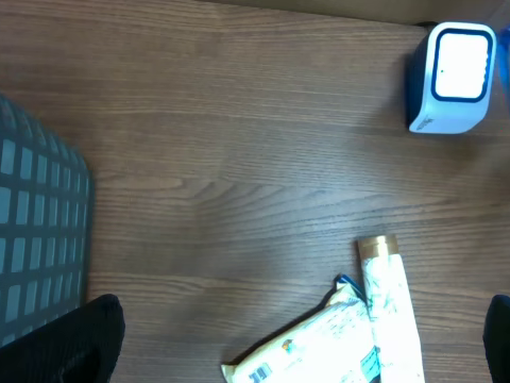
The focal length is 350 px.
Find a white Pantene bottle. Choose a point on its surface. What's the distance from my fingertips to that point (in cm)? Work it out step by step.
Where the fingertips would meet: at (294, 314), depth ≈ 9.5 cm
White Pantene bottle: at (387, 292), depth ≈ 40.6 cm
Forward = object depth - fingertip depth = 40.6 - 9.5 = 31.1 cm
Right of the fingertips ≈ 10.6 cm
Down from the fingertips ≈ 8.4 cm
Distance = sqrt(forward^2 + right^2 + down^2) = sqrt(31.1^2 + 10.6^2 + 8.4^2) = 33.9 cm
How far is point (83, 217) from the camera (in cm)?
40.5
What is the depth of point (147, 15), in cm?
47.2
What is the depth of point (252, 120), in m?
0.467
